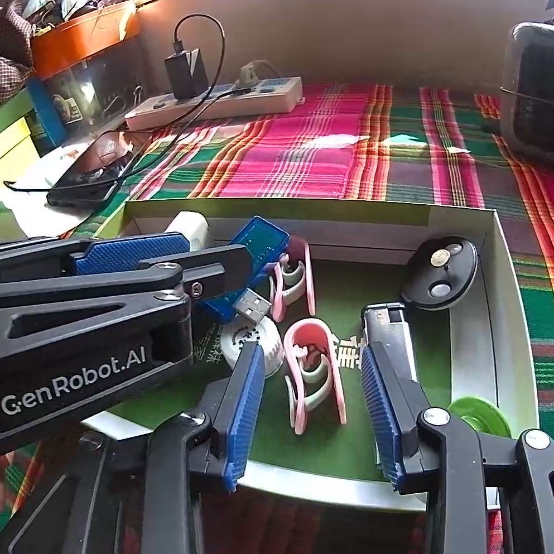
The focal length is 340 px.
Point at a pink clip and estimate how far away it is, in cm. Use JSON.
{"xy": [282, 295], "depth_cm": 17.0}
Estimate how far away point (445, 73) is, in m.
0.411
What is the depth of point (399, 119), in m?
0.342
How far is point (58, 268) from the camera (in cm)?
11.3
